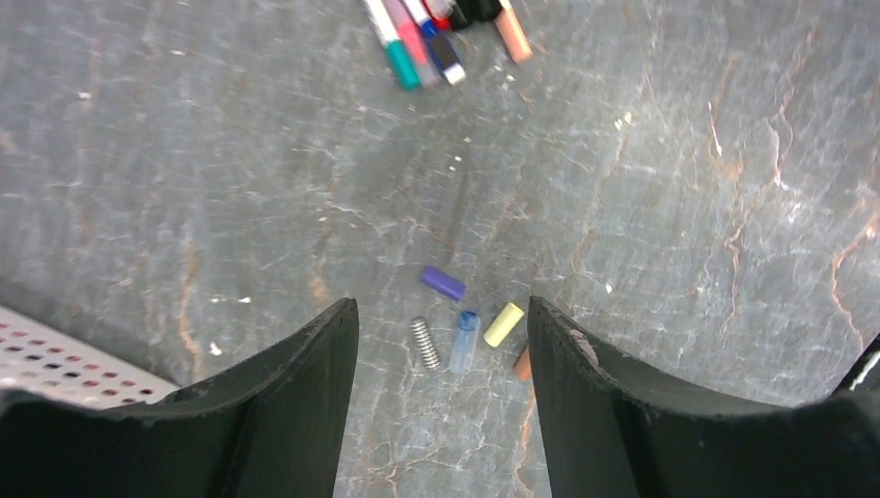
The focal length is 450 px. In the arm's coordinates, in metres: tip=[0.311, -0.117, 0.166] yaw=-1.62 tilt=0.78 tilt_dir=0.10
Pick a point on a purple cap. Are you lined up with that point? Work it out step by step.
Purple cap: at (438, 280)
Going straight down, the gripper lands at: (476, 251)
Error right in the picture ≈ -0.024 m
Error up in the picture ≈ -0.019 m
Picture right, in the arm's axes = (cos(yaw), sin(yaw)) = (cos(-1.62), sin(-1.62)) = (-0.049, -0.999)
Picture up, in the arm's axes = (-sin(yaw), cos(yaw)) = (0.999, -0.049)
Move = error right × picture right + error up × picture up = -0.024 × (-0.049, -0.999) + (-0.019) × (0.999, -0.049) = (-0.018, 0.025) m
Target = tip + move = (0.311, -0.117) + (-0.018, 0.025) = (0.293, -0.092) m
Distance to move = √((-0.018)² + 0.025²) = 0.031 m
Lined up (within 0.02 m)? 0.031 ≥ 0.02, so no
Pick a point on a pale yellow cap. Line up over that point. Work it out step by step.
Pale yellow cap: at (512, 313)
Going straight down, the gripper lands at: (476, 251)
Error right in the picture ≈ 0.024 m
Error up in the picture ≈ -0.042 m
Picture right, in the arm's axes = (cos(yaw), sin(yaw)) = (cos(-1.62), sin(-1.62)) = (-0.049, -0.999)
Picture up, in the arm's axes = (-sin(yaw), cos(yaw)) = (0.999, -0.049)
Move = error right × picture right + error up × picture up = 0.024 × (-0.049, -0.999) + (-0.042) × (0.999, -0.049) = (-0.043, -0.022) m
Target = tip + move = (0.311, -0.117) + (-0.043, -0.022) = (0.268, -0.139) m
Distance to move = √((-0.043)² + (-0.022)²) = 0.048 m
Already lined up (within 0.02 m)? 0.048 ≥ 0.02, so no
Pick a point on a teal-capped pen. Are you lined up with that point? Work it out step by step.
Teal-capped pen: at (402, 64)
Going straight down, the gripper lands at: (476, 251)
Error right in the picture ≈ -0.046 m
Error up in the picture ≈ 0.120 m
Picture right, in the arm's axes = (cos(yaw), sin(yaw)) = (cos(-1.62), sin(-1.62)) = (-0.049, -0.999)
Picture up, in the arm's axes = (-sin(yaw), cos(yaw)) = (0.999, -0.049)
Move = error right × picture right + error up × picture up = -0.046 × (-0.049, -0.999) + 0.120 × (0.999, -0.049) = (0.122, 0.040) m
Target = tip + move = (0.311, -0.117) + (0.122, 0.040) = (0.433, -0.077) m
Distance to move = √(0.122² + 0.040²) = 0.128 m
Lined up (within 0.02 m)? 0.128 ≥ 0.02, so no
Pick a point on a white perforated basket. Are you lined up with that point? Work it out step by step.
White perforated basket: at (53, 365)
Going straight down, the gripper lands at: (476, 251)
Error right in the picture ≈ -0.288 m
Error up in the picture ≈ -0.077 m
Picture right, in the arm's axes = (cos(yaw), sin(yaw)) = (cos(-1.62), sin(-1.62)) = (-0.049, -0.999)
Picture up, in the arm's axes = (-sin(yaw), cos(yaw)) = (0.999, -0.049)
Move = error right × picture right + error up × picture up = -0.288 × (-0.049, -0.999) + (-0.077) × (0.999, -0.049) = (-0.063, 0.291) m
Target = tip + move = (0.311, -0.117) + (-0.063, 0.291) = (0.248, 0.174) m
Distance to move = √((-0.063)² + 0.291²) = 0.298 m
Lined up (within 0.02 m)? 0.298 ≥ 0.02, so no
